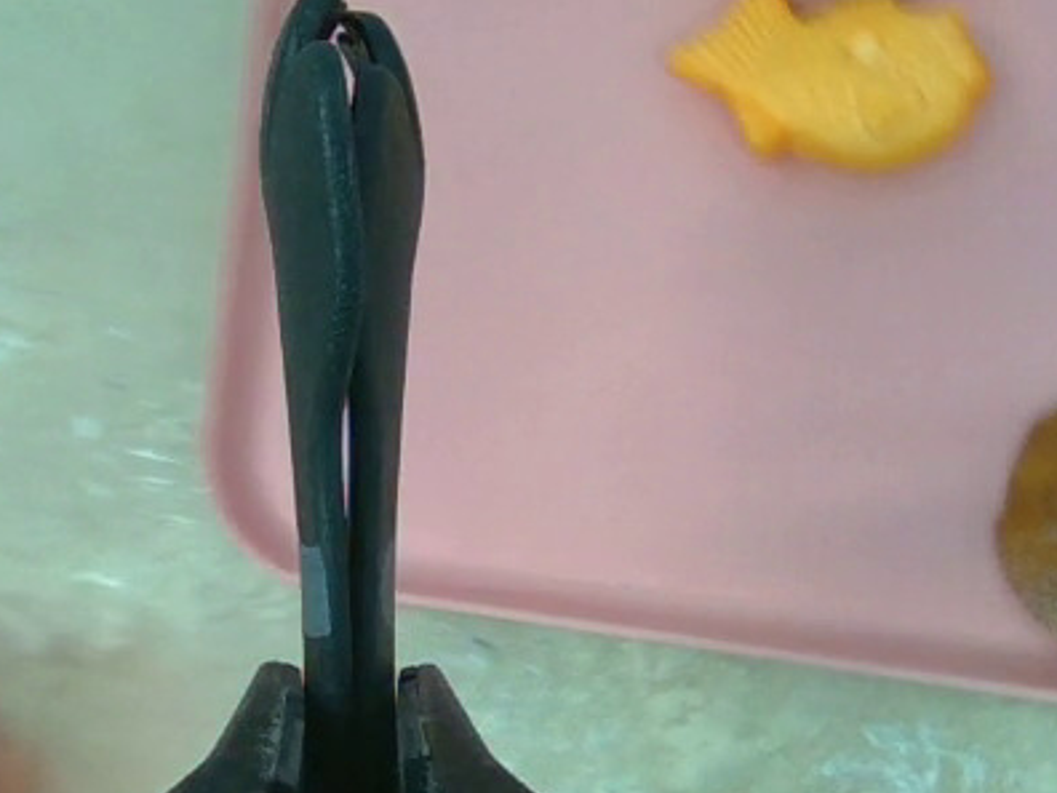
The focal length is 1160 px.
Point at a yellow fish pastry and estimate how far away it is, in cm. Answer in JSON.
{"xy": [850, 86], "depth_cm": 24.1}
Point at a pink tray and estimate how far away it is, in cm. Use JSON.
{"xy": [748, 348], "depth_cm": 25.9}
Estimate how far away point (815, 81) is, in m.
0.243
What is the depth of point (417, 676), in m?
0.138
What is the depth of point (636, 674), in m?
0.273
